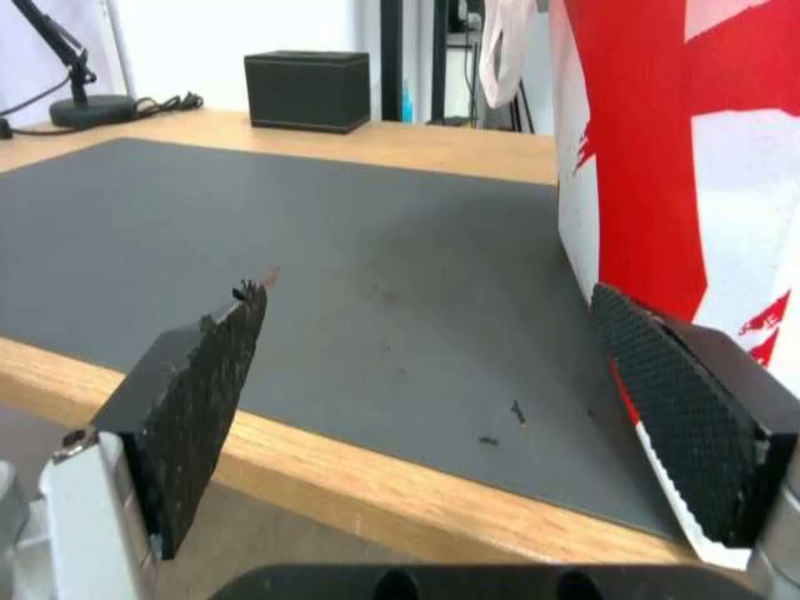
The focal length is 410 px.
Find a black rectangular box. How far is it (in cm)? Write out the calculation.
Position in the image: (298, 90)
Edges: (247, 90), (369, 93)
Apparent size = √((369 − 247)² + (93 − 90)²) = 122 px
True size ≈ 22.5 cm
Distance from the camera = focal length × true size ÷ apparent size = 410 × 22.5 ÷ 122 = 75.6 cm
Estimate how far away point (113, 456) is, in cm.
6.6
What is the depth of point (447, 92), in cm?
176.9
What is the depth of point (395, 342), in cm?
28.8
